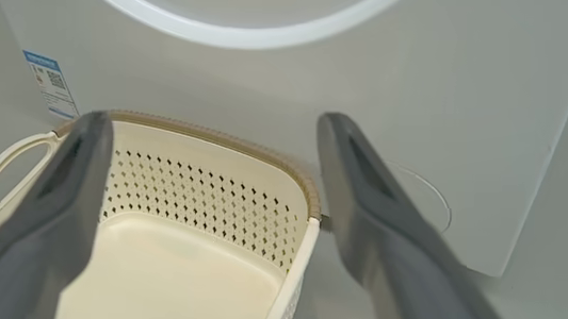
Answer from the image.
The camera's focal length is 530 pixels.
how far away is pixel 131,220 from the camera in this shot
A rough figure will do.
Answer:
596mm
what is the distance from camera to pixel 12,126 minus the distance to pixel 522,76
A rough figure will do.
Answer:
358mm
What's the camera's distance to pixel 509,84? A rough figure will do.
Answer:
389mm
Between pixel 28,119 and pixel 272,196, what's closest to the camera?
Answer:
pixel 272,196
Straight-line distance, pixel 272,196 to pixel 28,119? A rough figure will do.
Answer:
453mm
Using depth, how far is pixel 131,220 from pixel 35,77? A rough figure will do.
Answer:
229mm
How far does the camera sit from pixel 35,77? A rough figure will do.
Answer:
630mm
